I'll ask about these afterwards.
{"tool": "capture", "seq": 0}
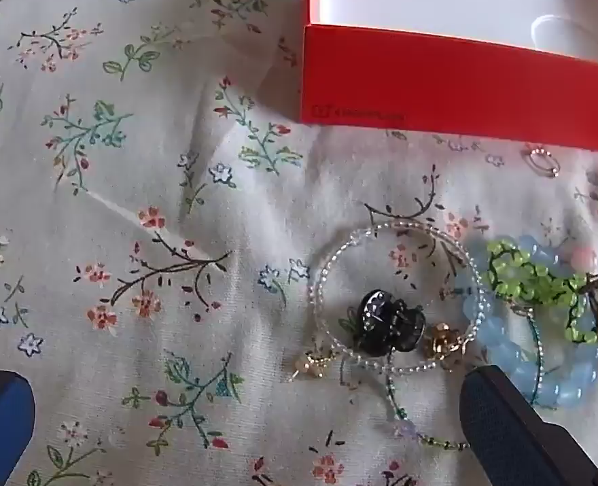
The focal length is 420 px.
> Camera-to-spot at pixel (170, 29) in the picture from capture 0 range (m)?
0.239m
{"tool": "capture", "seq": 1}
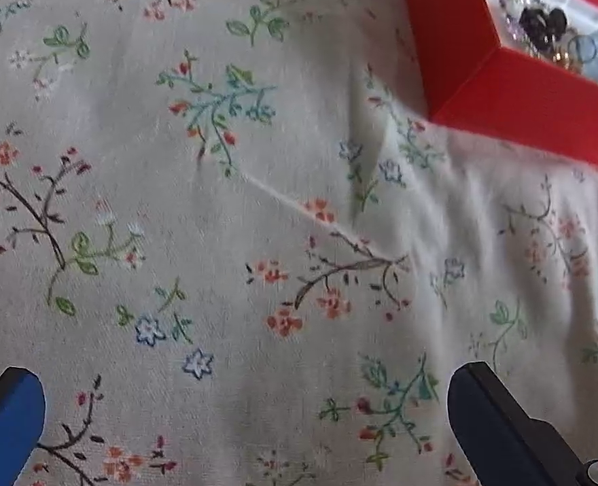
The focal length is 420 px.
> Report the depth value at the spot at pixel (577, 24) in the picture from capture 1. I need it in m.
0.242m
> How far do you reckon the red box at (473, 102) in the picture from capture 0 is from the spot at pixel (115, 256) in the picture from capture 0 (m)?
0.163m
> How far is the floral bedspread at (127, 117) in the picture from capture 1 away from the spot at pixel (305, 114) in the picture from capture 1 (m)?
0.070m
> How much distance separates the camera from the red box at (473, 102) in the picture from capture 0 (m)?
0.202m
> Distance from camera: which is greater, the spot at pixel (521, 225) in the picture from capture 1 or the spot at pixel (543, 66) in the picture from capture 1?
the spot at pixel (521, 225) in the picture from capture 1
